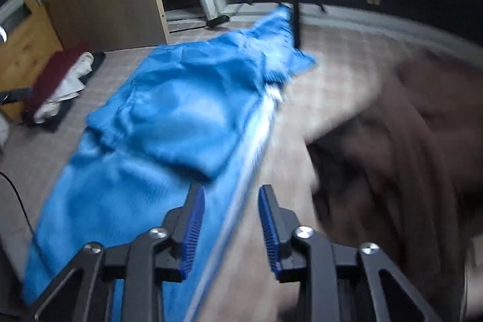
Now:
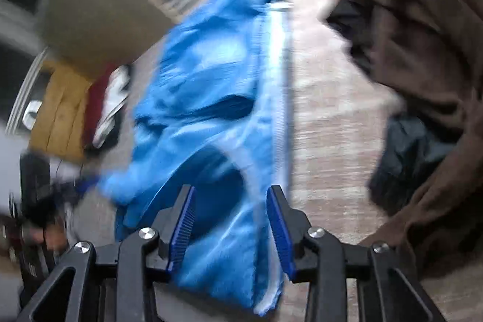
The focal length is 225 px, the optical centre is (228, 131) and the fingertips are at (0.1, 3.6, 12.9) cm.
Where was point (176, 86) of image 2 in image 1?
[142, 119]
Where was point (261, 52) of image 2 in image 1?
[242, 135]
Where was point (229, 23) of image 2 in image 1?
[223, 82]
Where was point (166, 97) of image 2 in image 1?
[126, 120]
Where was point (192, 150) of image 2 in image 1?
[134, 192]
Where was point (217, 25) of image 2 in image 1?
[209, 77]
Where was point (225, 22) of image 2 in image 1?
[219, 79]
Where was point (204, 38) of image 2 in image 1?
[191, 82]
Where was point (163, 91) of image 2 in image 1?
[125, 112]
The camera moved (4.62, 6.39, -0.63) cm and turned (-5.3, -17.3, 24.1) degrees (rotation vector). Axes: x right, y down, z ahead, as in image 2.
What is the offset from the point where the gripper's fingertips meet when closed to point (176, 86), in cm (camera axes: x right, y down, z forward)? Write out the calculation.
Same point in image 1: (142, 119)
Lens distortion: too large to triangulate
Depth by eye ≈ 31.9 cm
Right of the camera ≈ -7.6 cm
Down from the camera ≈ -6.5 cm
From the fingertips = (right, down, depth) - fingertips = (-7.6, -6.5, 31.9) - (0.1, 3.6, 12.9) = (-7.7, -10.1, 19.0) cm
Would the fingertips close on that exact spot? no
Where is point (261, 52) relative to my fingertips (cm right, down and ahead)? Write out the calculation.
Same point in image 1: (242, 135)
Lens distortion: small
With the camera's turn undone = (242, 135) rotated by (5.3, 17.3, -24.1) degrees = (308, 93)
Disparity in x = 308 - 261 = 47 px
Pixels from centre = 308 - 228 = 80 px
Depth = (focal length × move right - pixels from centre × move ahead) / disparity = (225 × 4.62 - 80 × (-0.63)) / 47 = (1039.5 - (-50.4)) / 47 = 1089.9 / 47 = 23.2 cm
Right of the camera ≈ 3.6 cm
Down from the camera ≈ -8.5 cm
From the fingertips = (right, down, depth) - fingertips = (3.6, -8.5, 23.2) - (0.1, 3.6, 12.9) = (3.5, -12.1, 10.3) cm
Would the fingertips close on that exact spot? no
